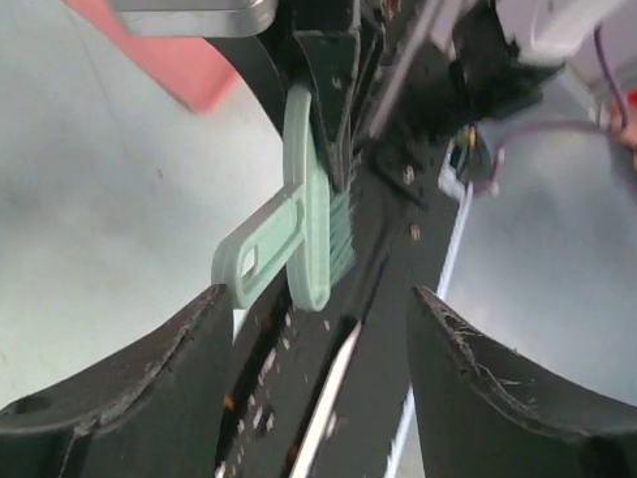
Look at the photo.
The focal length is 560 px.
Estimate depth: the pink dustpan seen at 183,63.
a) 103 millimeters
b) 209 millimeters
c) 422 millimeters
c) 422 millimeters

What is the depth value of the green brush seen at 293,236?
a) 216 millimeters
b) 109 millimeters
c) 425 millimeters
d) 838 millimeters
a) 216 millimeters

What is the lateral distance, with direction, from the gripper tips to the green brush seen at 293,236, in millimetres?
9 millimeters left.

On which side, left or right, of the fingers is the pink dustpan seen at 183,63?
a) right
b) left
b) left

